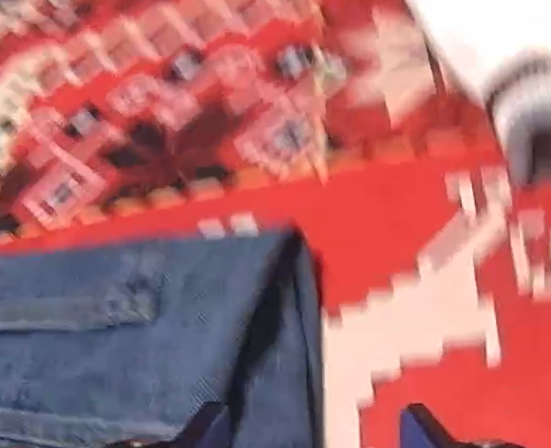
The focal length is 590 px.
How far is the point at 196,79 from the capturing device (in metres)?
0.397

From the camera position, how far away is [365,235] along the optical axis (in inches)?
11.05

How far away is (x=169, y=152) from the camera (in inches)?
13.94

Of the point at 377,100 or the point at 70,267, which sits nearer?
the point at 70,267

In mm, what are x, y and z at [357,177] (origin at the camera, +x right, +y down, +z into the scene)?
(42, -24, 306)

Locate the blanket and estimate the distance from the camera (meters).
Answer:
[496, 245], 0.259 meters

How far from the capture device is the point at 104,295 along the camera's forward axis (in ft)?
0.828

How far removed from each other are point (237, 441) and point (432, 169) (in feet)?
0.553

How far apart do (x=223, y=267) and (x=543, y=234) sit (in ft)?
0.481

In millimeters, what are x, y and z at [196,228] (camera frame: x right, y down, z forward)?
(-41, 2, 309)

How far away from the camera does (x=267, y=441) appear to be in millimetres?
212

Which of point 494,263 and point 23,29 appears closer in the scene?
point 494,263

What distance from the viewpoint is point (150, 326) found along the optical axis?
0.235m

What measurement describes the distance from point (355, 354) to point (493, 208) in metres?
0.100

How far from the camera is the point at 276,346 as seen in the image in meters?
0.235

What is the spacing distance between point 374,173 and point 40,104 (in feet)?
0.896

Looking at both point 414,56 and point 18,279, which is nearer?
point 18,279

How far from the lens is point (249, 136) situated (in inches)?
13.63
